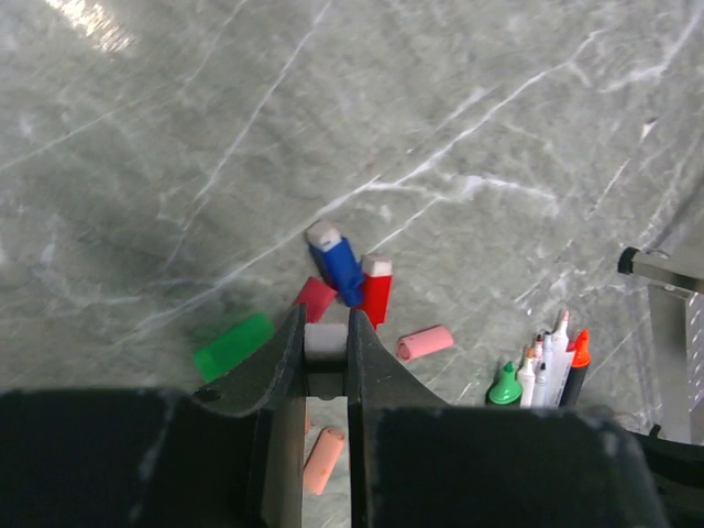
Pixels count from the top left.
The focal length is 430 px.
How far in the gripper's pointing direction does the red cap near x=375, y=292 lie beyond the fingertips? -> About 3.1 centimetres along the axis.
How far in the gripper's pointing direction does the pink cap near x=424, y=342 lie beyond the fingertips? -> About 3.3 centimetres along the axis.
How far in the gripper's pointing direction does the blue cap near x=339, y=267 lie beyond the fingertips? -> About 2.9 centimetres along the axis.
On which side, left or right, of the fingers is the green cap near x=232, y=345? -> Left, as far as I can tell.
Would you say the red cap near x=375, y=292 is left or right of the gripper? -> right
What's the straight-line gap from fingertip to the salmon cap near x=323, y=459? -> Something like 9.9 centimetres.
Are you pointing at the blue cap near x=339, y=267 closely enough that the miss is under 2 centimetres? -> Yes.
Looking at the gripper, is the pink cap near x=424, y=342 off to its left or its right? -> Hmm, right.
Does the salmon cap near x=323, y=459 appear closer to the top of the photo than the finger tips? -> No.
